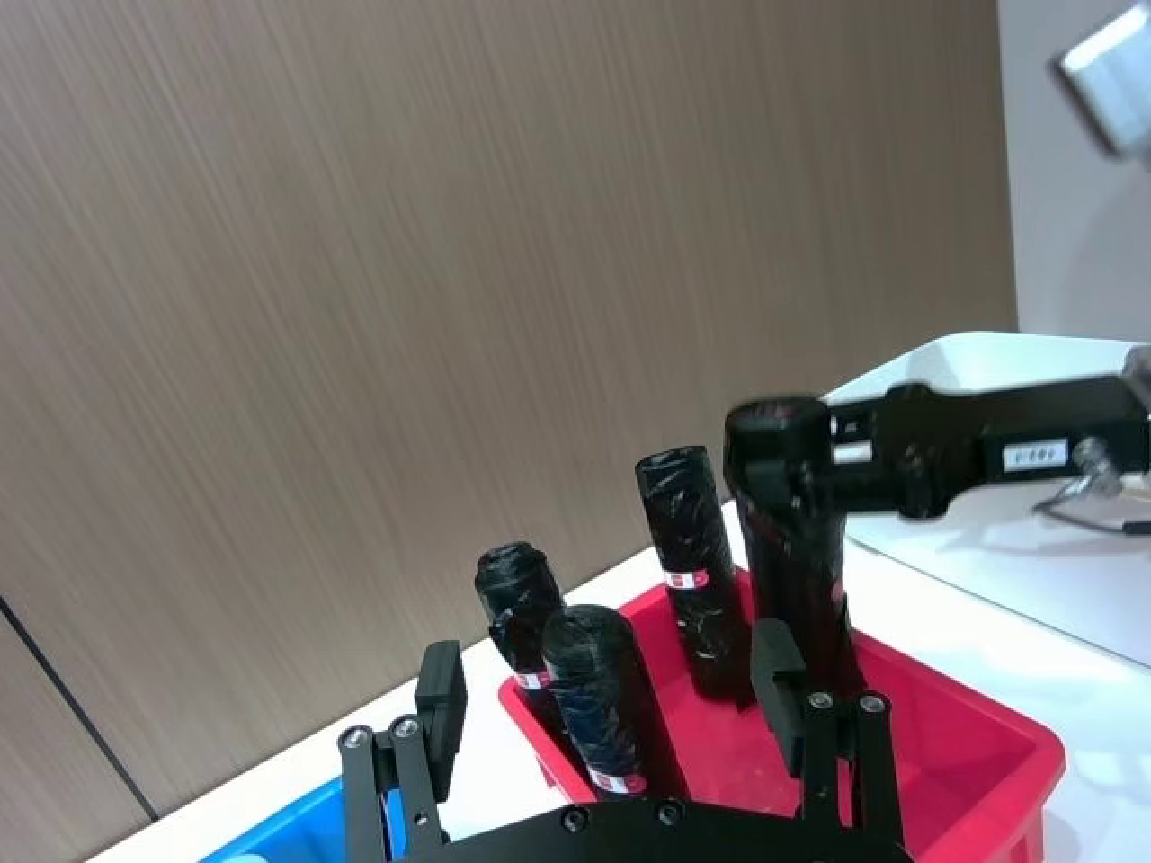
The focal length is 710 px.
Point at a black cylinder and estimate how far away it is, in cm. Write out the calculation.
Position in the image: (601, 684)
Opposite edges: (566, 724), (653, 692)
Size in pixels = √((653 − 566)² + (724 − 692)²) = 93 px
Physical size ≈ 4.0 cm
Distance = focal length × physical size ÷ size in pixels = 710 × 4.0 ÷ 93 = 30.5 cm
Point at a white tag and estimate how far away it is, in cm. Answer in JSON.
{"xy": [1040, 453], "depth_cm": 26.6}
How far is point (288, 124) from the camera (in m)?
0.47
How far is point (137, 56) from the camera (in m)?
0.43
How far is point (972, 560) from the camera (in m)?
0.47
